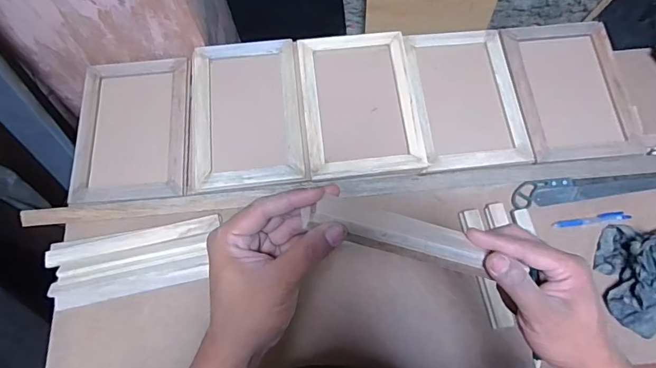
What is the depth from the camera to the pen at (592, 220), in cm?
74.0
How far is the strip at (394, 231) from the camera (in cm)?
33.9
